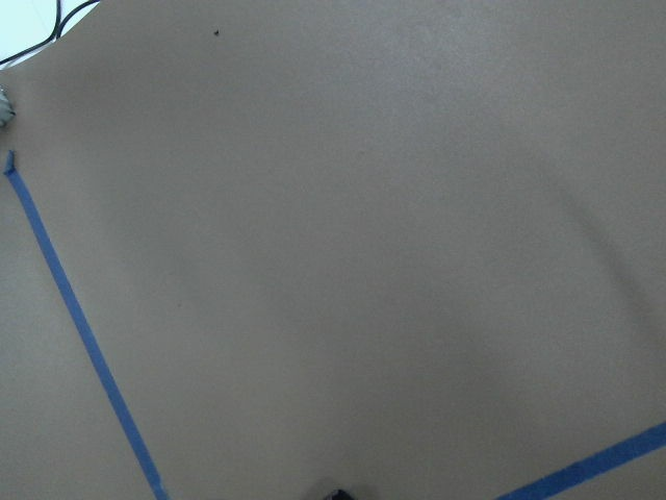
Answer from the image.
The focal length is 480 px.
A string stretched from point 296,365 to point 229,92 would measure 18 cm.
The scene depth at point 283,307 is 29 cm.
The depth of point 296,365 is 29 cm.
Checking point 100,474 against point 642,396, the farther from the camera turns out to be point 100,474.
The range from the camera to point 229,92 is 31 cm.
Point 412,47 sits 27 cm from the camera.
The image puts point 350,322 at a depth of 28 cm.
